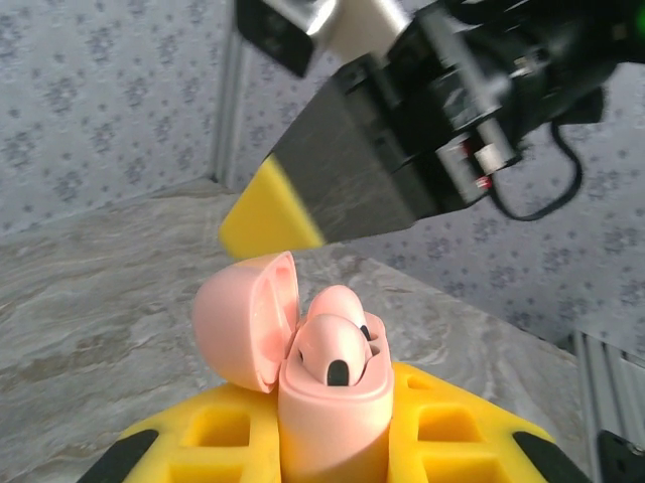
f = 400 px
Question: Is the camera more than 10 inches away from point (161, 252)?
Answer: Yes.

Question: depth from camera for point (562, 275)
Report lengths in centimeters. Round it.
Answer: 60 centimeters.

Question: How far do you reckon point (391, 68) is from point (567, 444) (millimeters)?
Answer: 480 millimeters.

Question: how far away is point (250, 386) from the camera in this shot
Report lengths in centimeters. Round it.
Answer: 6 centimeters.

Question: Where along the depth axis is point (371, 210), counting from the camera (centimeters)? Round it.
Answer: 13 centimeters.

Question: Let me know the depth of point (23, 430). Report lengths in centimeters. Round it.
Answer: 31 centimeters.

